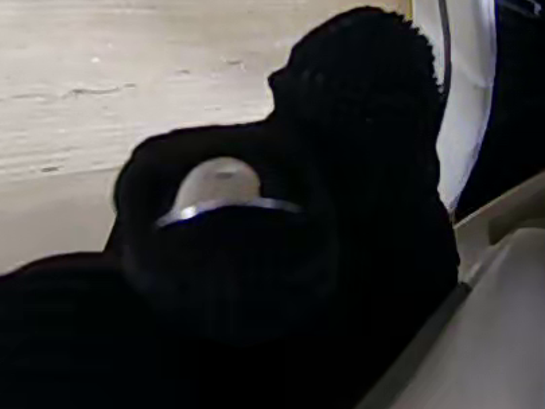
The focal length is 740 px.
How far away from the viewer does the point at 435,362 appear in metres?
0.071

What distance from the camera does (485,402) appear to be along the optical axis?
0.068 m

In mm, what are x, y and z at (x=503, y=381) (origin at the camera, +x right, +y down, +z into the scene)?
(21, 16, 70)

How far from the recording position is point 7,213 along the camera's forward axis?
0.767 feet

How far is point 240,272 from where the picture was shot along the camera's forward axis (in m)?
0.065

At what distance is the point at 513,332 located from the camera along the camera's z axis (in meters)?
0.075

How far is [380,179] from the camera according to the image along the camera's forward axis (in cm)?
8.0

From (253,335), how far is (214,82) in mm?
147

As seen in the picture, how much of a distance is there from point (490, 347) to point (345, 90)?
2.9 cm

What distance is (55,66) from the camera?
172 millimetres

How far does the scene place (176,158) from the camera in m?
0.071

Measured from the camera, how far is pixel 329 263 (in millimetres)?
69

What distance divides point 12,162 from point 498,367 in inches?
6.51

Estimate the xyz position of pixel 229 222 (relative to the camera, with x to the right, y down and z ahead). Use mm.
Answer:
(-4, 1, 66)

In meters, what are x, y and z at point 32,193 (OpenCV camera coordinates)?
(-0.075, -0.004, 0.226)

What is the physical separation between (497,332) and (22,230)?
0.204 m
